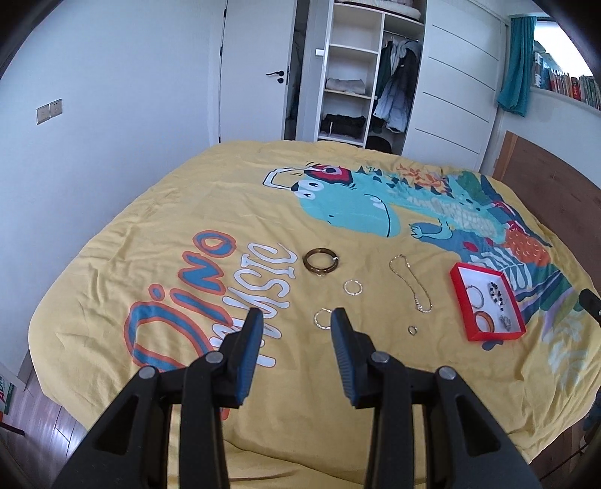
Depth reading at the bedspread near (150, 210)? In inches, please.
23.9 inches
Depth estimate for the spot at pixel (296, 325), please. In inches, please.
14.8 inches
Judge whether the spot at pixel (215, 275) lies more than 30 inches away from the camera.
No
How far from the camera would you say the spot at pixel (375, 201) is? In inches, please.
29.7 inches
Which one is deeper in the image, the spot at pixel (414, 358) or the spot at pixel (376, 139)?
The spot at pixel (376, 139)
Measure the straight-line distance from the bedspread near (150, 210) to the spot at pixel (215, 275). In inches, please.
15.2 inches
